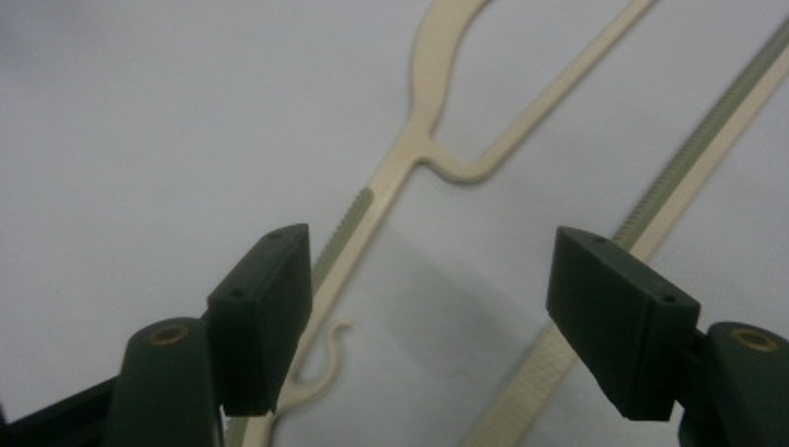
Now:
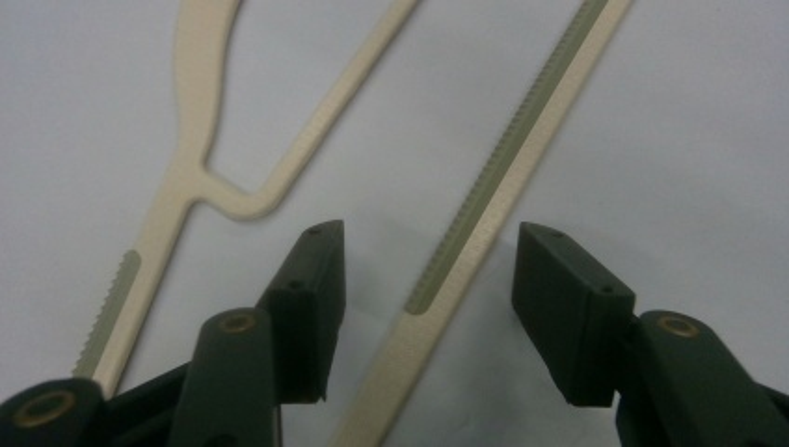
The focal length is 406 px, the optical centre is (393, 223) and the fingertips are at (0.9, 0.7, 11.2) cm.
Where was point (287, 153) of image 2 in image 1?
[499, 138]
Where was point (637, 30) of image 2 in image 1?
out of view
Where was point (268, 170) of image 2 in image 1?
[481, 148]
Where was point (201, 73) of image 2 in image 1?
[434, 68]
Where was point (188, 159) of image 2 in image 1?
[418, 128]
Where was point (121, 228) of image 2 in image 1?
[360, 167]
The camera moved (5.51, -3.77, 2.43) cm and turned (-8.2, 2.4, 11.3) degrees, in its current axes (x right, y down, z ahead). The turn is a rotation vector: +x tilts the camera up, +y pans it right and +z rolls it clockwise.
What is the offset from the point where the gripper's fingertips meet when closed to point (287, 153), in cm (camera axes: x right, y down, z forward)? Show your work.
Match in image 1: (499, 138)
Lens distortion: small
Corrected for the turn = (499, 138) rotated by (8.2, -2.4, -11.3) degrees = (460, 58)
Parallax in x = 460 - 287 = 173 px
Pixels from centre = 460 - 393 = 67 px
Depth = (focal length * move right - pixels from centre * move ahead) / parallax = (406 * 5.51 - 67 * 2.43) / 173 = (2237.06 - 162.81) / 173 = 2074.25 / 173 = 12.0 cm
Right of the camera = (x - centre x) * depth / focal length = (287 - 393) * 12.0 / 406 = -3.1 cm
Down from the camera = (y - centre y) * depth / focal length = (153 - 223) * 12.0 / 406 = -2.1 cm
Offset = (right, down, depth) - fingertips = (-3.1, -2.1, 12.0) - (0.9, 0.7, 11.2) = (-4.0, -2.8, 0.8) cm
Between the fingers? no
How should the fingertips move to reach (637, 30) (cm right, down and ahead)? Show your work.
Match in image 1: out of view, so can't triangulate
Depth ≈ 12.3 cm
Right of the camera = (x - centre x) * depth / focal length = (637 - 393) * 12.3 / 406 = 7.4 cm
Down from the camera = (y - centre y) * depth / focal length = (30 - 223) * 12.3 / 406 = -5.8 cm
Offset = (right, down, depth) - fingertips = (7.4, -5.8, 12.3) - (0.9, 0.7, 11.2) = (6.5, -6.5, 1.1) cm
Between the fingers? no
